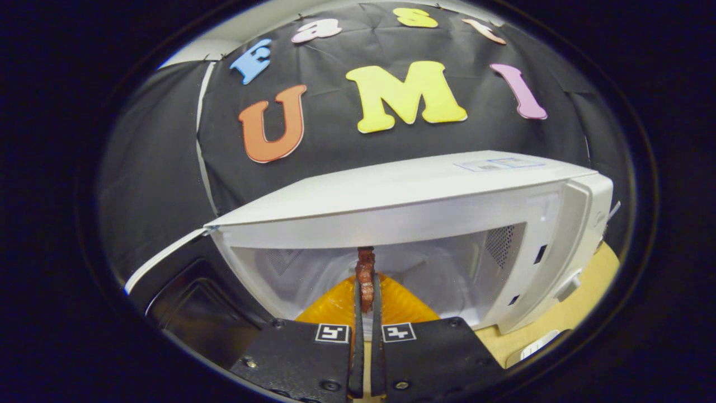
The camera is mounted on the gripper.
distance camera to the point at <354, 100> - 483 mm
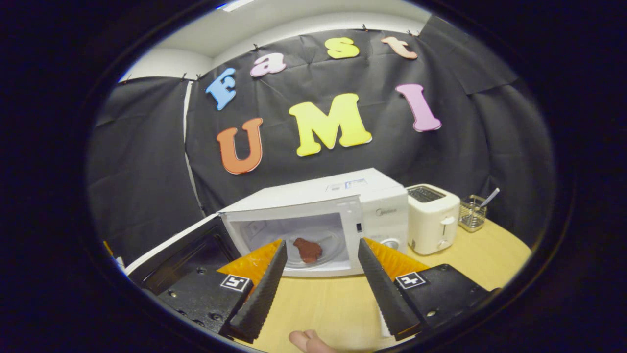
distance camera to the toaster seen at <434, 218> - 280 mm
